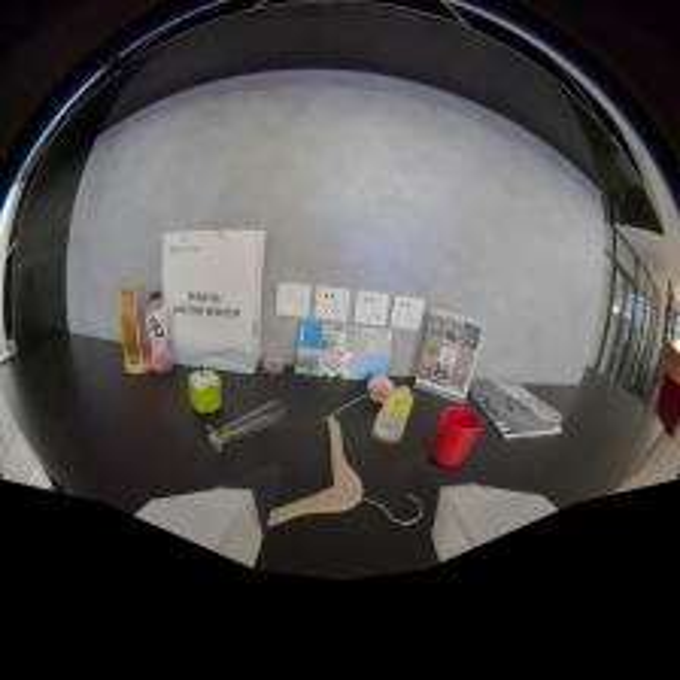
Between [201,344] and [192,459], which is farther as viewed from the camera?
[201,344]

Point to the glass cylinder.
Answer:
[247,426]

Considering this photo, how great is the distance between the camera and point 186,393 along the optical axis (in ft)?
1.688

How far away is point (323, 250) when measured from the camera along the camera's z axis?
64.1 centimetres

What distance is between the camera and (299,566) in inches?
8.27

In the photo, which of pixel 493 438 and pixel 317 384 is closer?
pixel 493 438

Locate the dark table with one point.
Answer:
(92, 426)

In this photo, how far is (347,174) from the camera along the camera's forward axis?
58.1 cm

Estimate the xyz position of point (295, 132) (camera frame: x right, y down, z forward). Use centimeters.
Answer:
(-11.8, -56.4, 53.5)

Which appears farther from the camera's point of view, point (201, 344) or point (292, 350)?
point (292, 350)

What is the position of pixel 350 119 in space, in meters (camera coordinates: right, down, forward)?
(0.028, -0.604, 0.526)

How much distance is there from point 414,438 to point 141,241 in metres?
0.920

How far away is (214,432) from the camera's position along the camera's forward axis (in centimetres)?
37.5

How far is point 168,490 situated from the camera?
26.8 cm

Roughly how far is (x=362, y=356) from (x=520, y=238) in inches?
24.23

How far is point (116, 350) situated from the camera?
636mm

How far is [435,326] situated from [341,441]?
384 mm

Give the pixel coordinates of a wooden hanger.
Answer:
[335,484]

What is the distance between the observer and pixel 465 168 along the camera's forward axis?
56.9cm

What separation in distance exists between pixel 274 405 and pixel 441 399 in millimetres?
421
